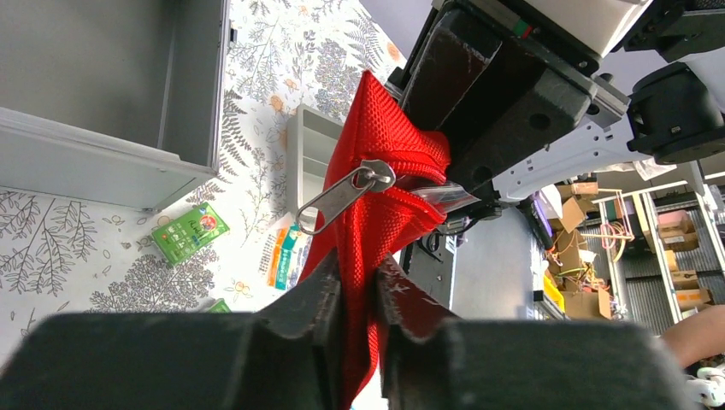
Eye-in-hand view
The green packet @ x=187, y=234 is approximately 3.3cm in width.
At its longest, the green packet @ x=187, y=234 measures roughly 5.7cm.
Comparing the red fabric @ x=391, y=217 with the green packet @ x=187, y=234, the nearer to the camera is the red fabric.
